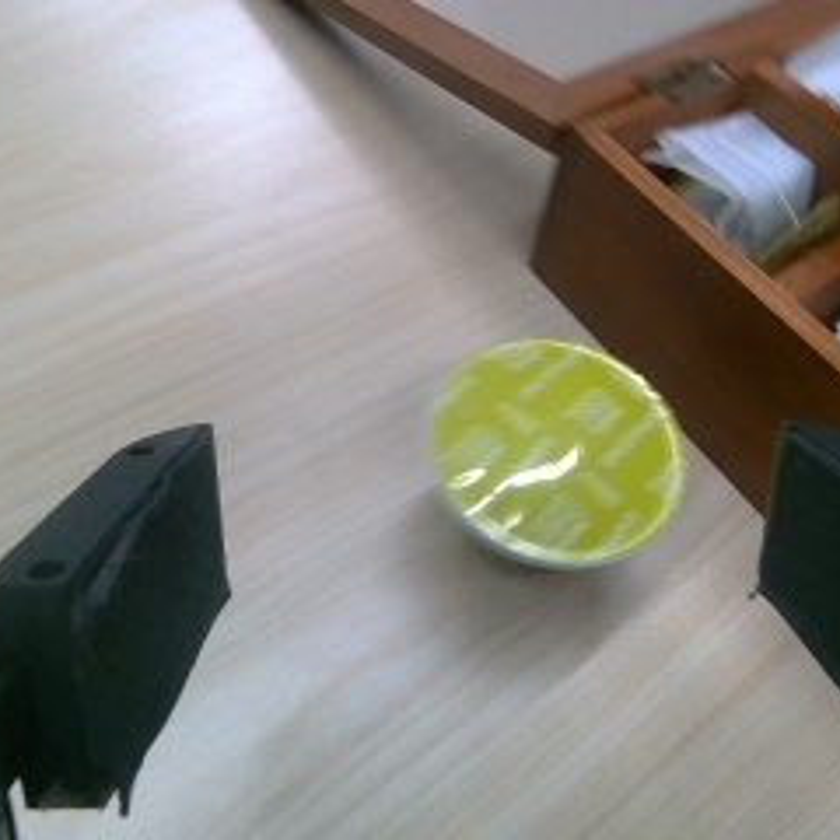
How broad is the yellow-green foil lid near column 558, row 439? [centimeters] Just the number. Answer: 5.1
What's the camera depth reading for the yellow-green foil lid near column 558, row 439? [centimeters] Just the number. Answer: 16.0
